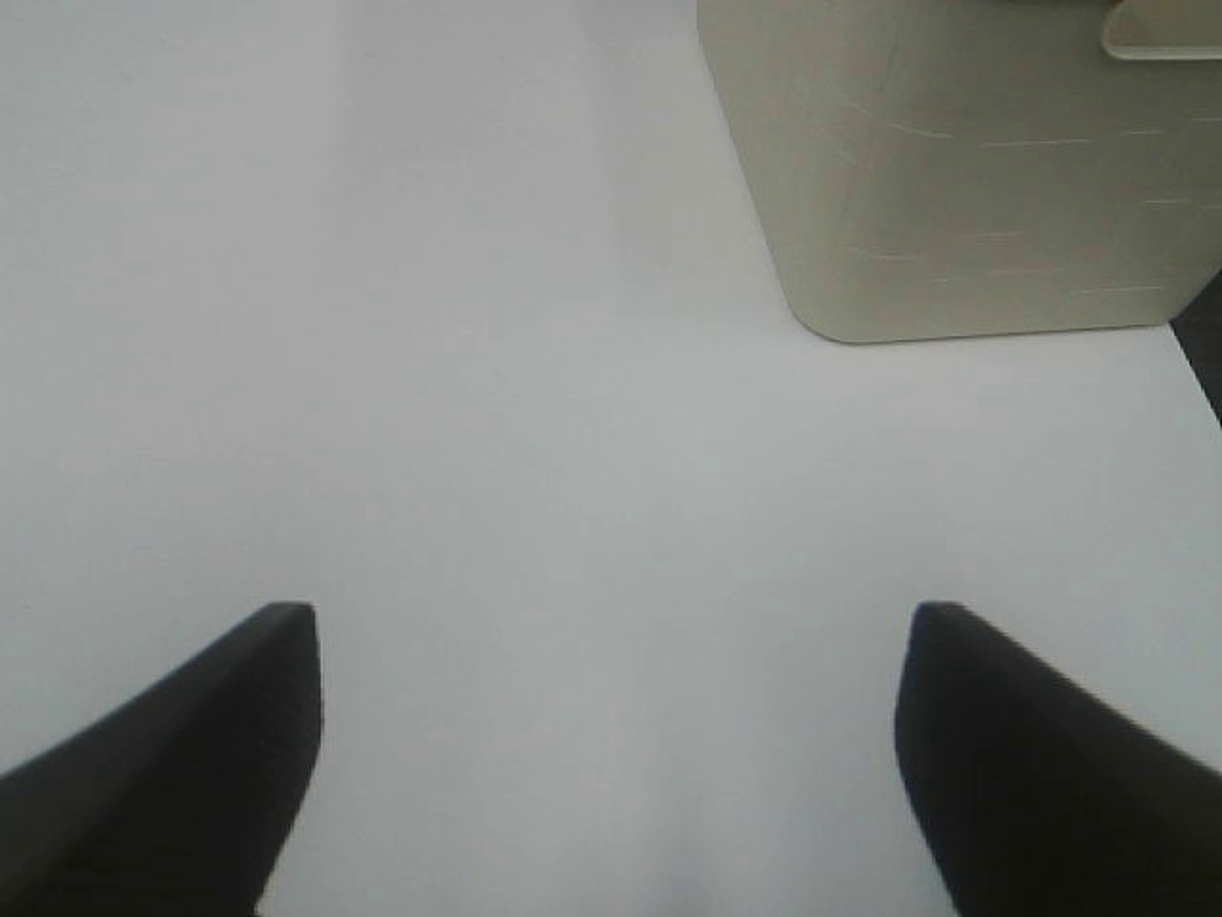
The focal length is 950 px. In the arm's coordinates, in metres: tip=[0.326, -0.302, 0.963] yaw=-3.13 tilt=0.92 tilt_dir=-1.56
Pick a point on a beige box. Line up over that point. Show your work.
Beige box: pixel (953, 172)
Spot straight below the gripper: (593, 888)
Offset right in the image ~ 0.136 m
Offset up in the image ~ 0.236 m
Image right, in the arm's axes = (cos(yaw), sin(yaw)) = (cos(-3.13), sin(-3.13)) = (-1.000, -0.012)
Image up, in the arm's axes = (-sin(yaw), cos(yaw)) = (0.012, -1.000)
Move = offset right * image right + offset up * image up = 0.136 * (-1.000, -0.012) + 0.236 * (0.012, -1.000) = (-0.133, -0.238) m
New position = tip + move = (0.326, -0.302) + (-0.133, -0.238) = (0.193, -0.540) m
Distance to move = sqrt((-0.133)**2 + (-0.238)**2) = 0.273 m
Lined up already (within 0.02 m)? 0.273 >= 0.02, so no
